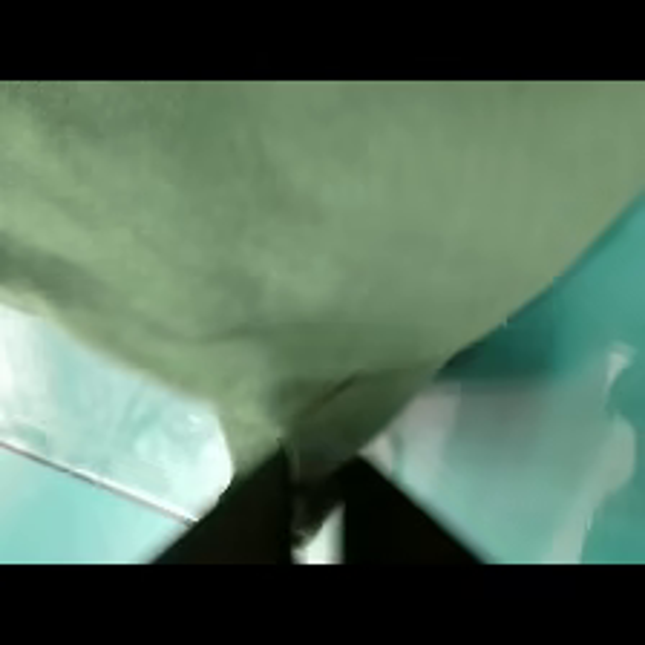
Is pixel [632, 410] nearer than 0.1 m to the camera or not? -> No.
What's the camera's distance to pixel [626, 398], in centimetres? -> Looks like 17.0 cm.
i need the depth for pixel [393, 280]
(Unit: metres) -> Somewhere near 0.174 m.
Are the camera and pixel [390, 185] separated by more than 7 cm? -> Yes.
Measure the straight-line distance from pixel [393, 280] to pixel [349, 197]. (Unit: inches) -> About 1.0 in, straight-line.
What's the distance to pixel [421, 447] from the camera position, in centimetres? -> Maybe 20.6 cm.
